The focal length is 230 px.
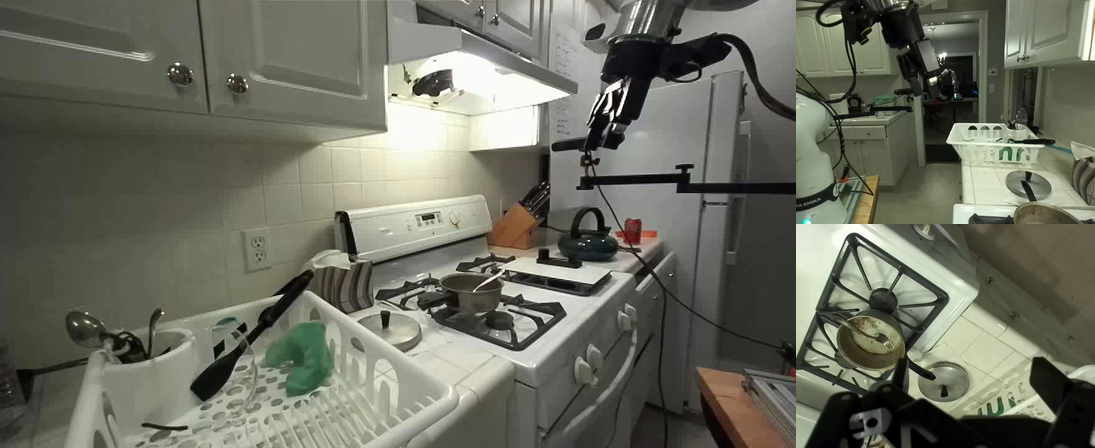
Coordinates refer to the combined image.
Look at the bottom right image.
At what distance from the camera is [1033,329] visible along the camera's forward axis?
74.0cm

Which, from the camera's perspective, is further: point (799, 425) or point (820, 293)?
point (799, 425)

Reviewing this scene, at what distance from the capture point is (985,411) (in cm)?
72.7

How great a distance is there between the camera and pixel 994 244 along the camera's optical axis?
1268 mm

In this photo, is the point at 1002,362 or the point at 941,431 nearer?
the point at 941,431

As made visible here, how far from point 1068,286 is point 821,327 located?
1.381 m

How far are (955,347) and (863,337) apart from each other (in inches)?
9.80

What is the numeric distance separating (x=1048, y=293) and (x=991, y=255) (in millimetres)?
441

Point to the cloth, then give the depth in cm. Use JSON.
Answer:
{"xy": [999, 408], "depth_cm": 68.5}

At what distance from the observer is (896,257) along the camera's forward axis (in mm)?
494

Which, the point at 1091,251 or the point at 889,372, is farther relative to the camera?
the point at 1091,251

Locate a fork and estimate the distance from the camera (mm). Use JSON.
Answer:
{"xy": [864, 333], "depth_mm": 540}

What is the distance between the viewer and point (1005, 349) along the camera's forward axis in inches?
25.28

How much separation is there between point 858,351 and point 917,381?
20.4 cm

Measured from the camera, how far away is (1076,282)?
141.2 cm

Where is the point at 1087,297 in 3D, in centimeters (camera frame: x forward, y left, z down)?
(146.3, -85.7, -23.8)

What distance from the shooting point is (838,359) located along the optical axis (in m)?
0.655

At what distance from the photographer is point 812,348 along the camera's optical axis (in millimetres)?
638

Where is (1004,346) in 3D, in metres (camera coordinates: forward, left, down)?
(0.636, -0.159, 0.028)
